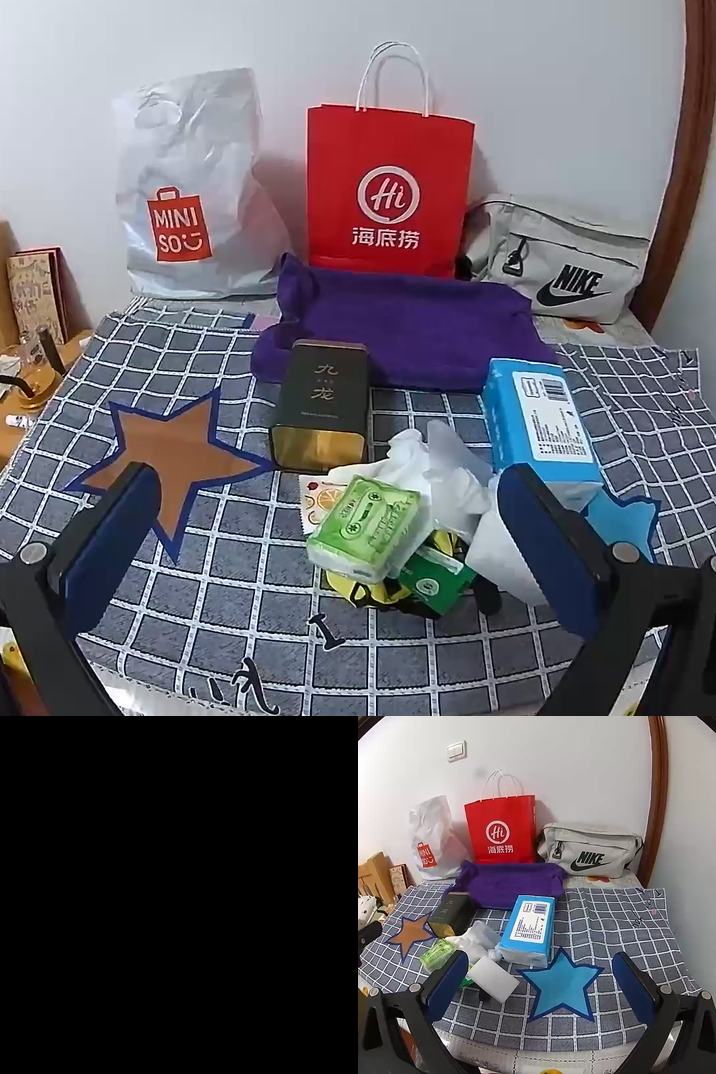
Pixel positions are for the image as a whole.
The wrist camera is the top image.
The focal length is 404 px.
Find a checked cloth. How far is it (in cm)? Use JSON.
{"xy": [219, 559], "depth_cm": 27.6}
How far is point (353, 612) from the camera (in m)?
0.250
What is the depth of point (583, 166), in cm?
57.1
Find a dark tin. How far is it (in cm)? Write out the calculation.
Pixel: (322, 402)
Edges: (277, 404), (369, 410)
Size in pixels = √((369 - 277)² + (410 - 404)²) = 92 px
Real size ≈ 7.7 cm
Distance from the camera = focal length × real size / size in pixels = 404 × 7.7 / 92 = 33.8 cm
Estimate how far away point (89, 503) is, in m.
0.297
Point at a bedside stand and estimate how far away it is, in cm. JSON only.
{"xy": [10, 399], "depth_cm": 59.9}
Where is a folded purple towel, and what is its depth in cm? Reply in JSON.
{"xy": [403, 322], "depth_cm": 54.7}
